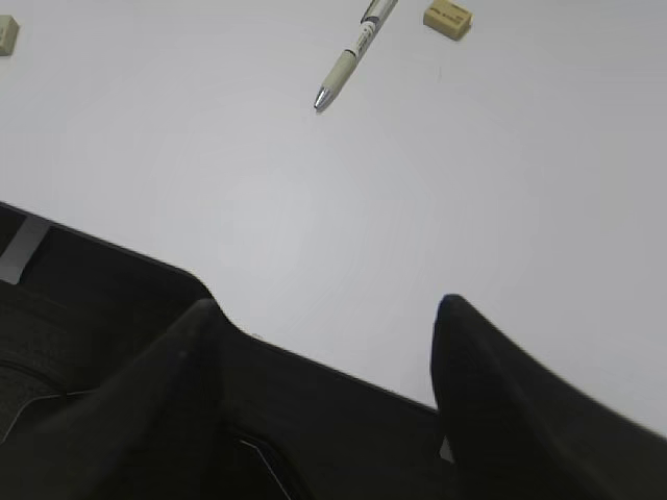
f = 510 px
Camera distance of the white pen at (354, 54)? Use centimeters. 38.7 centimeters
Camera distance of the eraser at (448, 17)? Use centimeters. 39.3 centimeters
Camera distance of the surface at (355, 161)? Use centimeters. 35.9 centimeters
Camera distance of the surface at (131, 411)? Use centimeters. 7.5 centimeters
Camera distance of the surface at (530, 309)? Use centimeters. 31.4 centimeters
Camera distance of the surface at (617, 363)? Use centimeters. 30.0 centimeters
